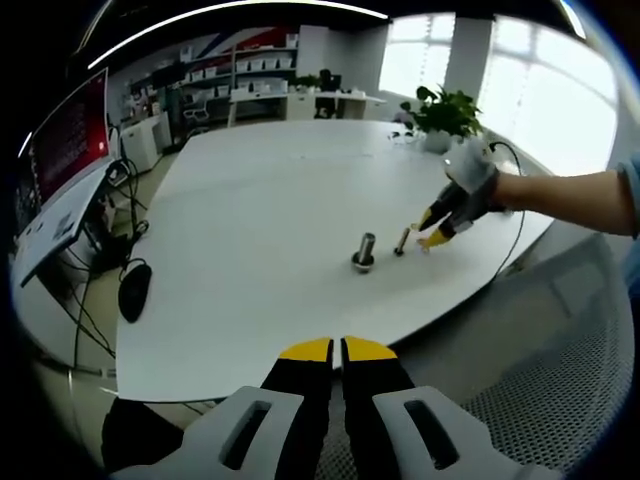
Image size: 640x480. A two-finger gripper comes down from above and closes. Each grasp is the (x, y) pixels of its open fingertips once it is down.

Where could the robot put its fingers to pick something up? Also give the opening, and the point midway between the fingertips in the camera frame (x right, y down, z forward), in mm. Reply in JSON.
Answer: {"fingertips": [[350, 246], [378, 258]], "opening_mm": 47, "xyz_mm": [49, 14, 323]}

